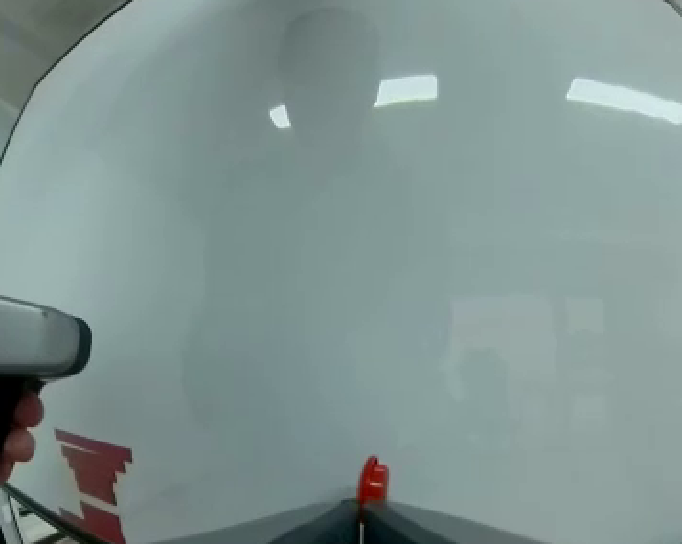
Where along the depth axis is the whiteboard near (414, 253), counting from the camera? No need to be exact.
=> 18 cm, roughly.
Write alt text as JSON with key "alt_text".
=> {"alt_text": "A gripper with a small red object at its tip in front of a large, glossy white surface, with a hand holding a grey and black device at the left."}
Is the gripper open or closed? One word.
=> closed
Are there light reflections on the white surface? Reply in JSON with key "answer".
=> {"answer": "yes"}
